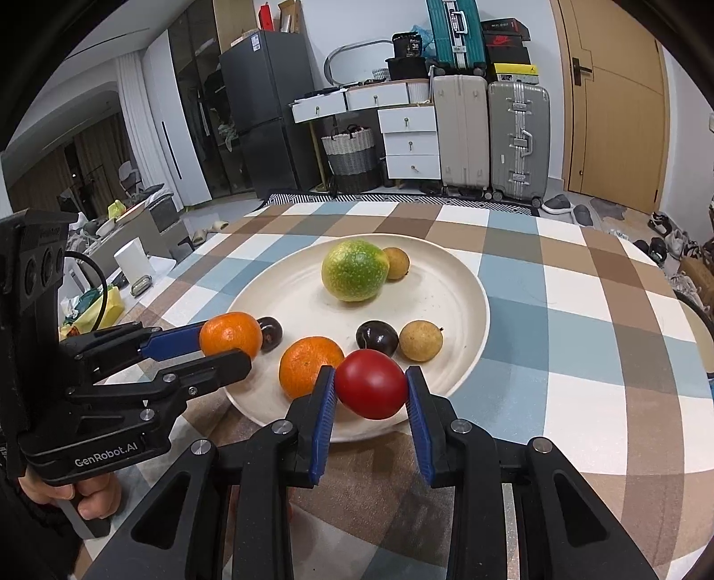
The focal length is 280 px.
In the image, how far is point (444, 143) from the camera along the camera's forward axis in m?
1.330

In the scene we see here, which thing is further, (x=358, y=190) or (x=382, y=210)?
(x=358, y=190)

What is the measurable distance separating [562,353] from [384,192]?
1.752 m

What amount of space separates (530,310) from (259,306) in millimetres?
229

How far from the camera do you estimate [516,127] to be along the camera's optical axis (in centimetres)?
105.5

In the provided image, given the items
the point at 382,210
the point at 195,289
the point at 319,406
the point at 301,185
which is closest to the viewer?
the point at 319,406

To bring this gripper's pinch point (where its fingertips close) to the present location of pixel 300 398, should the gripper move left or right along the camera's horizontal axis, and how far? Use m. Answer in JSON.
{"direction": "left", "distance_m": 0.028}

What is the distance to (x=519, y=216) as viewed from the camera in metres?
0.309

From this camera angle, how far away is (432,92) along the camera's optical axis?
1.150m

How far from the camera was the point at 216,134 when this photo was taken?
73.84 inches

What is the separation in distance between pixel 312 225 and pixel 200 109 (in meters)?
2.672

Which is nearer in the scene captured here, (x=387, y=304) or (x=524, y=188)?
(x=387, y=304)

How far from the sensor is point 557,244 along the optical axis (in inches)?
9.93

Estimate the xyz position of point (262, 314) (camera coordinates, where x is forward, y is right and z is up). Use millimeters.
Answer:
(227, -94, -5)

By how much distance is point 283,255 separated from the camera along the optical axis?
1.044ft

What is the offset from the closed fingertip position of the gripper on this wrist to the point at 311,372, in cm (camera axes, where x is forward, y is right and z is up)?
(1.1, -3.2, 0.3)

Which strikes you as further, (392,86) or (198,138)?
(198,138)

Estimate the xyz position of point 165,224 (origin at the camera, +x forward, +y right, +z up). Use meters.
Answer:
(1.331, -1.311, 0.546)

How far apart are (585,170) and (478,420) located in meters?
2.186

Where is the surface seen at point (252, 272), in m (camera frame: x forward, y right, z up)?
(0.302, -0.139, 0.044)

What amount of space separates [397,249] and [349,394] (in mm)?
151

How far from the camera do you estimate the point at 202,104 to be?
1.640m

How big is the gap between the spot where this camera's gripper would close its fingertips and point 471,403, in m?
0.064

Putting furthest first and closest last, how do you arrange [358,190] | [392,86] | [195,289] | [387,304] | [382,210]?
1. [358,190]
2. [392,86]
3. [382,210]
4. [195,289]
5. [387,304]

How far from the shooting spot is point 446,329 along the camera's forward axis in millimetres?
187

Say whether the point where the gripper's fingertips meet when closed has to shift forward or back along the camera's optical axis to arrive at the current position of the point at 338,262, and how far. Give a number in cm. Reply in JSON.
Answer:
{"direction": "forward", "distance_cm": 6.4}

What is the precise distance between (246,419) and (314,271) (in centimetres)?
14.9
